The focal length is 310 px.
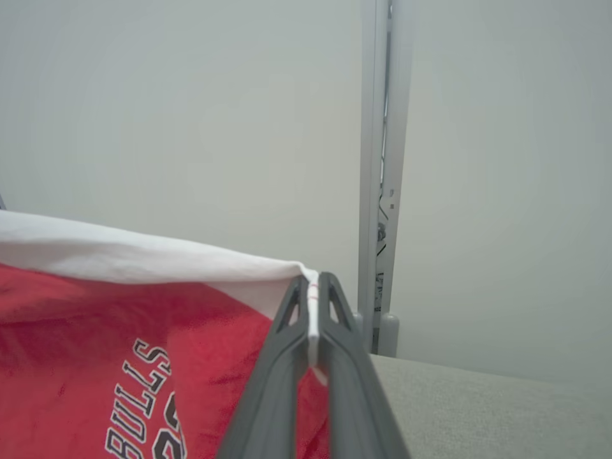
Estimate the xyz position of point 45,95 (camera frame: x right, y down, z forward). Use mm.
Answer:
(-558, -288, 682)

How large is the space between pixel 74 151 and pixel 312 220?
22.20 inches

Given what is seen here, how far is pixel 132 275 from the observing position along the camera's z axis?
0.111 m

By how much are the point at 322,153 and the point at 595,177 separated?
0.420 meters

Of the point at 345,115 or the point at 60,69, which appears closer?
the point at 345,115

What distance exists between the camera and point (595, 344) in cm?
53.4

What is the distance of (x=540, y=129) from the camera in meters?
0.460

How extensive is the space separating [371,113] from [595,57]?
11.88 inches

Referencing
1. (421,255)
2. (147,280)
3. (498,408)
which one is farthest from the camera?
(421,255)

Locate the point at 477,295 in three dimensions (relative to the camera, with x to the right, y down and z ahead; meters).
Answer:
(0.321, 0.124, 0.574)

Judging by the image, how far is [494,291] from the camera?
56.1 cm

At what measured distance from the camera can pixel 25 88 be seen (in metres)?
0.689

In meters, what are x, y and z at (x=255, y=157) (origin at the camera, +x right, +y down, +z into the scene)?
(-0.095, -0.134, 0.600)

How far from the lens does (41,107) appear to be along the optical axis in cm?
69.7

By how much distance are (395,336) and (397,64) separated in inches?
19.90

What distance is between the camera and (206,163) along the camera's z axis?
0.633 meters

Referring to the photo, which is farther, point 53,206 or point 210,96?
point 53,206

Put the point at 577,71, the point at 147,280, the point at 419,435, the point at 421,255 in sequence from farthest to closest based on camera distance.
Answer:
the point at 421,255 → the point at 577,71 → the point at 419,435 → the point at 147,280

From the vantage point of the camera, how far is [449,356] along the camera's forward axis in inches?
25.17

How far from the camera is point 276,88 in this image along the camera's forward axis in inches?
21.53

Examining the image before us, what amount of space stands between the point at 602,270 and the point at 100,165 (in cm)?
99.1

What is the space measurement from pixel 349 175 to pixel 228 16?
32.1cm

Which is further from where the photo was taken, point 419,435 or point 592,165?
point 592,165
